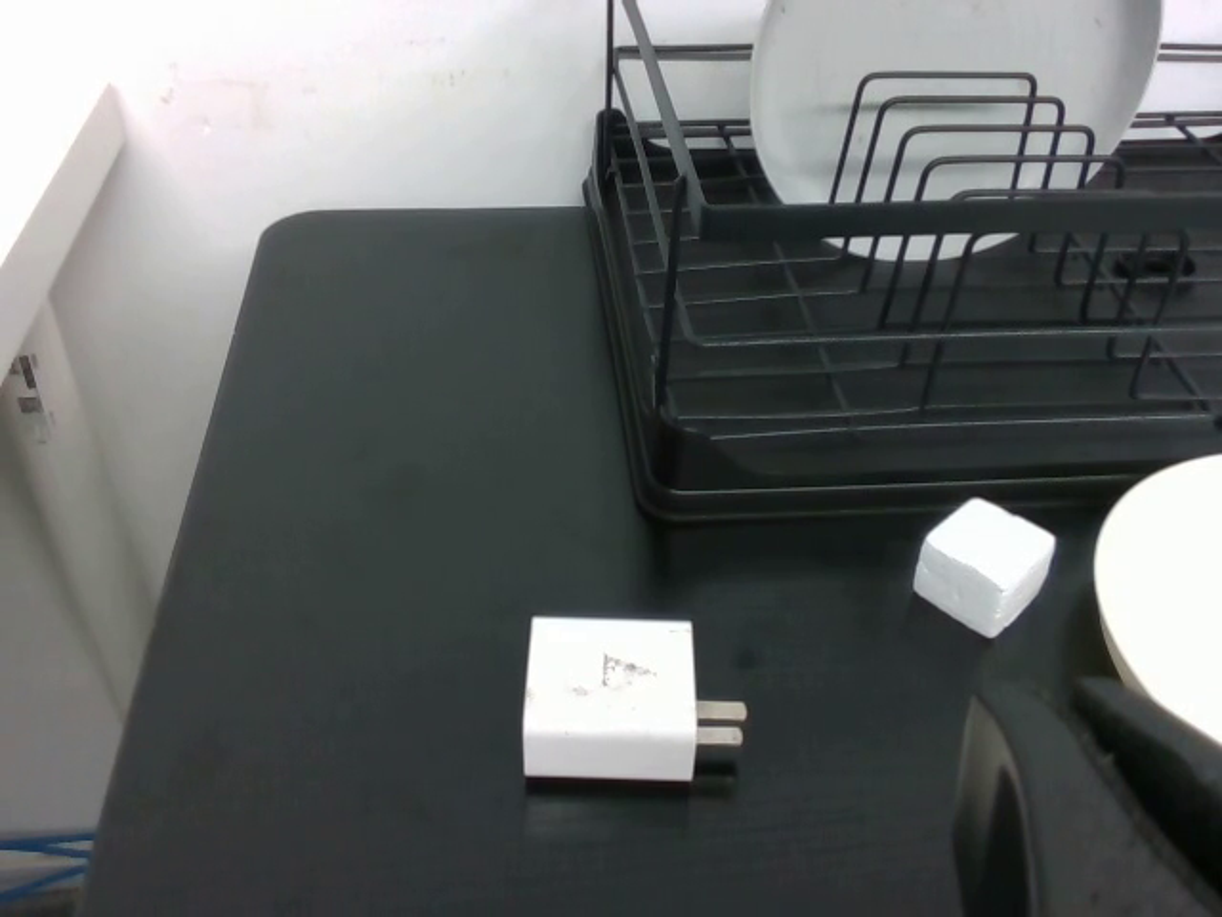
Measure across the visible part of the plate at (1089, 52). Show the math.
True size ~ 18.2 cm
Opposite edges: (751, 102), (1138, 102)
Apparent size = 1138 - 751 = 387 px
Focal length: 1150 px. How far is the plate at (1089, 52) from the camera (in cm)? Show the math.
Depth = focal length * true size / apparent size = 1150 * 18.2 / 387 = 54.1 cm
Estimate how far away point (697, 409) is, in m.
0.505
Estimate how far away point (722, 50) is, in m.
0.642
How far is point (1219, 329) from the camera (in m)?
0.562
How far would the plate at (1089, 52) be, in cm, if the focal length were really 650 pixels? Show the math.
Depth = focal length * true size / apparent size = 650 * 18.2 / 387 = 30.6 cm
